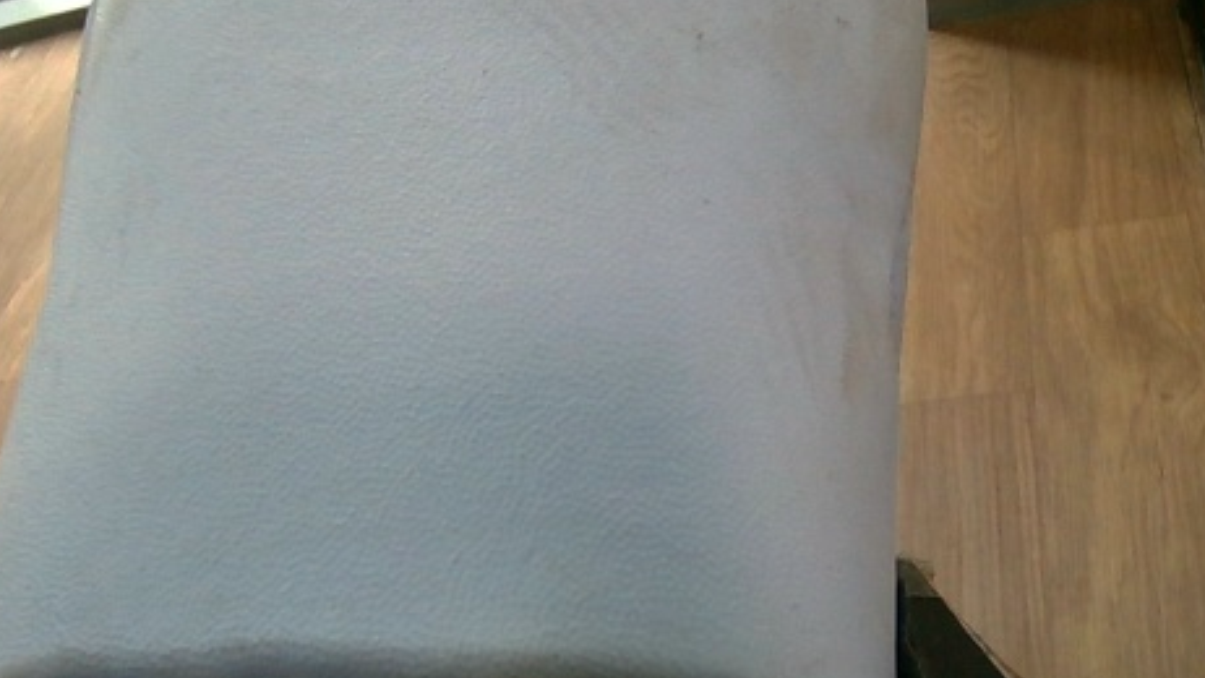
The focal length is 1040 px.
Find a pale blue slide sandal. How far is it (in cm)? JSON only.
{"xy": [491, 309], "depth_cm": 7.3}
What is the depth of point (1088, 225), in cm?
69.5
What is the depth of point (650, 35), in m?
0.085
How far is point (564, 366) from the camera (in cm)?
7.3
